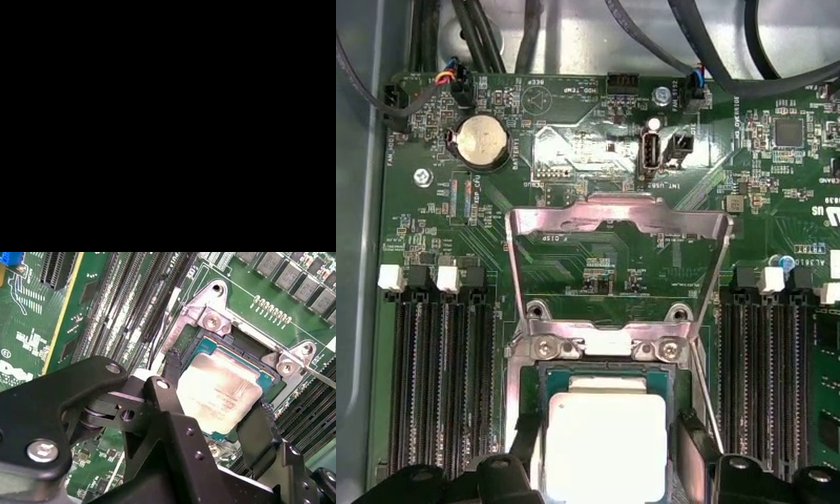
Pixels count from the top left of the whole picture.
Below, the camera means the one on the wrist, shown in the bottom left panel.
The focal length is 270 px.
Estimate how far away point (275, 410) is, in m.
0.161
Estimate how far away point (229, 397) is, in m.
0.148
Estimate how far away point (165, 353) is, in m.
0.142
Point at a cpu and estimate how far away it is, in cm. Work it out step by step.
Position in the image: (222, 387)
Opposite edges: (189, 362), (248, 411)
Span in pixels = √((248 - 189)² + (411 - 362)²) = 77 px
Real span ≈ 4.4 cm
Depth = focal length × real span / span in pixels = 270 × 4.4 / 77 = 15.4 cm
